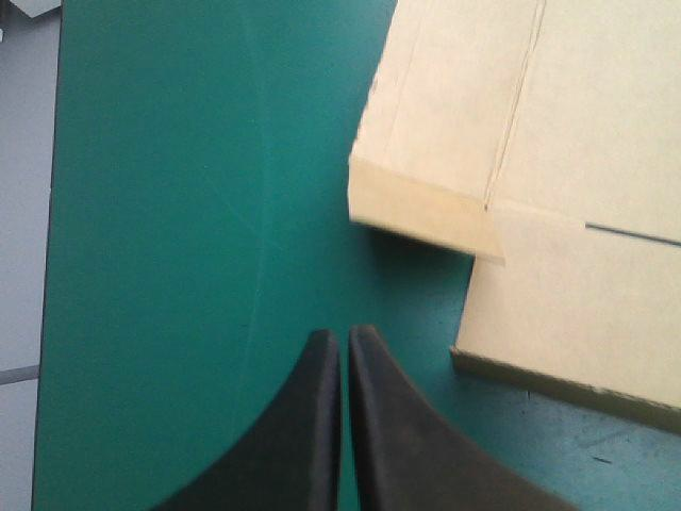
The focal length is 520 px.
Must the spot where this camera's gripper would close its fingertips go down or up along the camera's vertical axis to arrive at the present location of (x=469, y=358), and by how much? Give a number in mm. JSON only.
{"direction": "down", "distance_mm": 48}

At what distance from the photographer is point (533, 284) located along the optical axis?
1.067 ft

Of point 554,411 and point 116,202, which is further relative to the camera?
point 116,202

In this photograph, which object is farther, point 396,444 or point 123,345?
point 123,345

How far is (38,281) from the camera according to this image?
1.264 meters

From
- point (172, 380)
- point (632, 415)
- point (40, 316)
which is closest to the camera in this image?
point (632, 415)

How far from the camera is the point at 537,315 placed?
320 millimetres

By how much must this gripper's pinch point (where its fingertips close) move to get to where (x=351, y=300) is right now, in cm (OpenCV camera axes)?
(0.9, 1.7, 23.3)

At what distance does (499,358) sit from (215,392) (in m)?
0.188

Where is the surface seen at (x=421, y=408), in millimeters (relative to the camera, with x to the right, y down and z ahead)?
(13, 28, 82)

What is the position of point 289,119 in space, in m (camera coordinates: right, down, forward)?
(-0.035, -0.083, 0.399)

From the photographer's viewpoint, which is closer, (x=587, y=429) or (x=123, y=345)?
(x=587, y=429)

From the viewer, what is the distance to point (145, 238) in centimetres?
40.6

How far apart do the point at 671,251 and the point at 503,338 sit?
10.8 centimetres

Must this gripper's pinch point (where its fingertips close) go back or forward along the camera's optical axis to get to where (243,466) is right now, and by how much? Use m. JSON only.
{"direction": "back", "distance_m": 0.052}

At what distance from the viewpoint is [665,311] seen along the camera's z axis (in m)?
0.302

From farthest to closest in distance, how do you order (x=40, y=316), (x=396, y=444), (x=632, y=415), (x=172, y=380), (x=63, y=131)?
(x=40, y=316)
(x=63, y=131)
(x=172, y=380)
(x=632, y=415)
(x=396, y=444)

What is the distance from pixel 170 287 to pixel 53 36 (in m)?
1.363

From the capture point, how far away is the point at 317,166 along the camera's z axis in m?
0.384

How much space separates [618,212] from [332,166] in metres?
0.187

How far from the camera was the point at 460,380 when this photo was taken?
322 millimetres

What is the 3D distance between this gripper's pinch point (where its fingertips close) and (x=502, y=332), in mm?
228

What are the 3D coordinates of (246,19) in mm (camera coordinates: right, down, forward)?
(-73, -172, 434)

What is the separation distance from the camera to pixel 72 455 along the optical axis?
0.376 m

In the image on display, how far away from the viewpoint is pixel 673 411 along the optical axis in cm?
28.9

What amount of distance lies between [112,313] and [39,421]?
93 millimetres

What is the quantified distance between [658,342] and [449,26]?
9.76 inches
